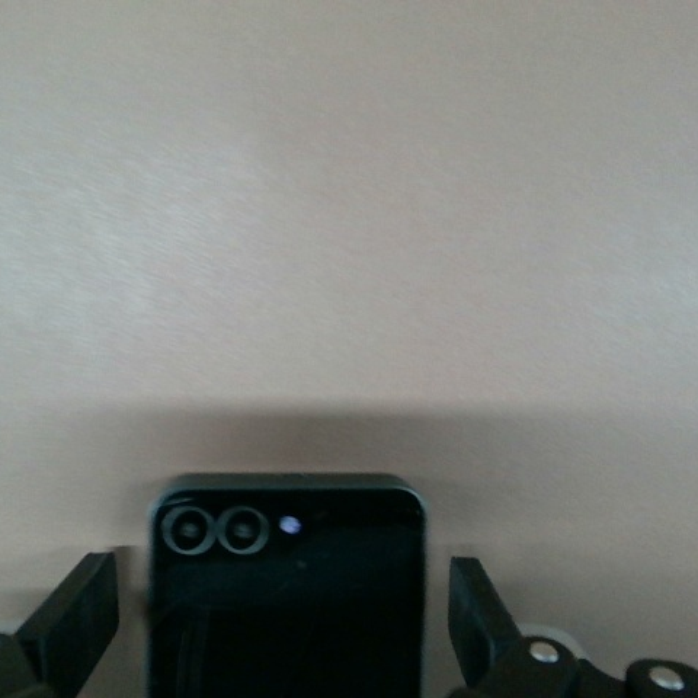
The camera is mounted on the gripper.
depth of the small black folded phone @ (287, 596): 14 cm
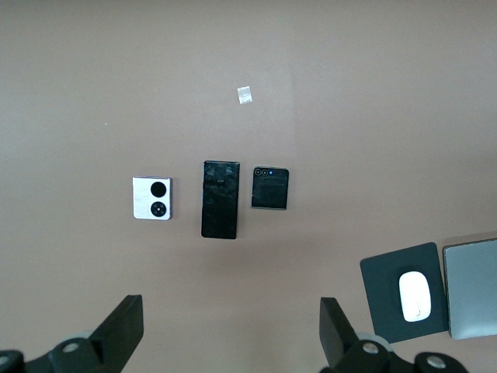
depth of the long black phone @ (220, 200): 60 cm
